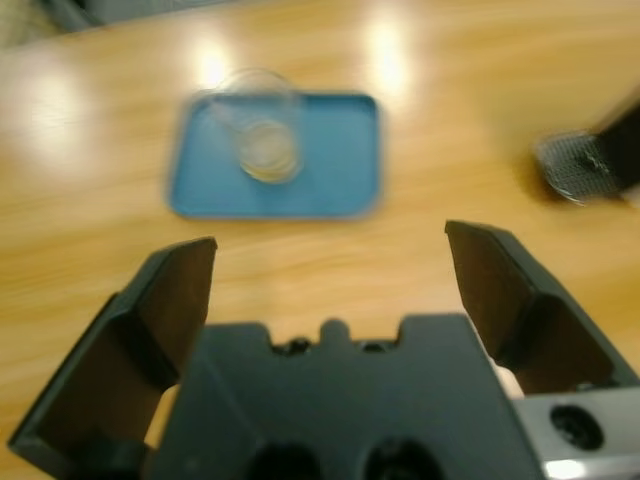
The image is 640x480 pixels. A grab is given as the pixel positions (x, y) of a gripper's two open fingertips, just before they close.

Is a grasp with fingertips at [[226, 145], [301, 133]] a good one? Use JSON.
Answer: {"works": true}

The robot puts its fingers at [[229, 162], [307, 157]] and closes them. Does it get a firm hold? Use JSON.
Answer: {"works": true}

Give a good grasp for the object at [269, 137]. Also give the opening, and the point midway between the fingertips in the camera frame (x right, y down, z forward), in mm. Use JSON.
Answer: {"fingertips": [[251, 180], [272, 114]], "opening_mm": 90, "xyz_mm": [-73, -129, 340]}

